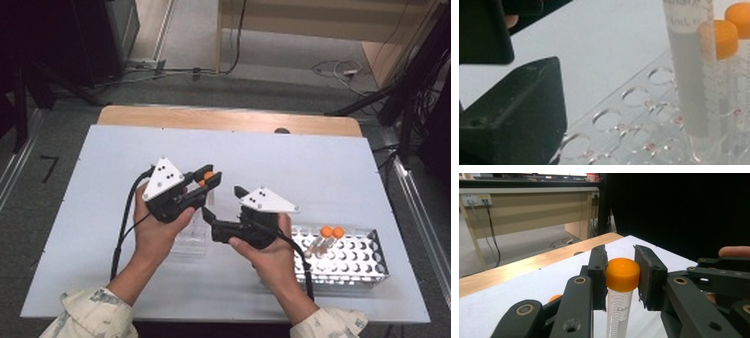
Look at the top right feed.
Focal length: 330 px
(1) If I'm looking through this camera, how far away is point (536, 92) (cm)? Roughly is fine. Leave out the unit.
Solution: 10
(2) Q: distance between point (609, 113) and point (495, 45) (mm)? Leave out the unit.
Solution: 132
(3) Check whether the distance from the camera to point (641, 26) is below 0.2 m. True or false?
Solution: false
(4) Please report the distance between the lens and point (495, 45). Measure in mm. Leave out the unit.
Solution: 84
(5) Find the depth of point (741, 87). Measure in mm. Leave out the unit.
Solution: 185
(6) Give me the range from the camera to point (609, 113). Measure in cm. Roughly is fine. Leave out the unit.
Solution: 21
